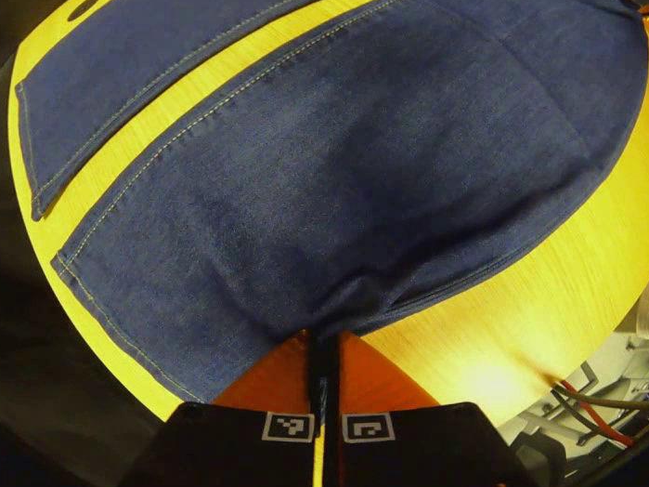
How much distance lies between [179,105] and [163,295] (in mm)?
118

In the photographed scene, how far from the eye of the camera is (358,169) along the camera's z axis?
12.9cm

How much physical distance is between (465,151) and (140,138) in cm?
17.6

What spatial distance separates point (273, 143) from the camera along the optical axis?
5.12 inches

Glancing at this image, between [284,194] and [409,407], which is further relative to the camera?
[284,194]

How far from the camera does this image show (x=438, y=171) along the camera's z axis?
12.6 cm

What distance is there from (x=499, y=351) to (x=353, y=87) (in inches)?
6.92

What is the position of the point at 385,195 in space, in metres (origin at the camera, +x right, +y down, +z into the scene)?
(0.028, -0.024, 0.130)

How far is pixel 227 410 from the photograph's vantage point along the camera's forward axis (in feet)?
0.226

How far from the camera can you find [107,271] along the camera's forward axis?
0.142m

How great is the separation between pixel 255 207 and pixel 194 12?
0.163 meters

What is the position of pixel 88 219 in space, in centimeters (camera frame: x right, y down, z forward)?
(-14.7, -1.2, 14.2)

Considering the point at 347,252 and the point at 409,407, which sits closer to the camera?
the point at 409,407

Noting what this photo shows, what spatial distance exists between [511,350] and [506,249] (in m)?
0.069

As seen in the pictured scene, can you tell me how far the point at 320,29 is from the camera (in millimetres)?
122

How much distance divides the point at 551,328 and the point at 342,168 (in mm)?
159

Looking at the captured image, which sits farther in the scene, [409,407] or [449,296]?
[449,296]

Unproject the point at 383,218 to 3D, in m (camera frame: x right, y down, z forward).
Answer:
(0.027, -0.012, 0.131)

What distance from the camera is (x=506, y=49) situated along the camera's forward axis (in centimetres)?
11.4

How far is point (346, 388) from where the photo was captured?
3.54 inches

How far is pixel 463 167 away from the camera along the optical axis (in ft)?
0.409
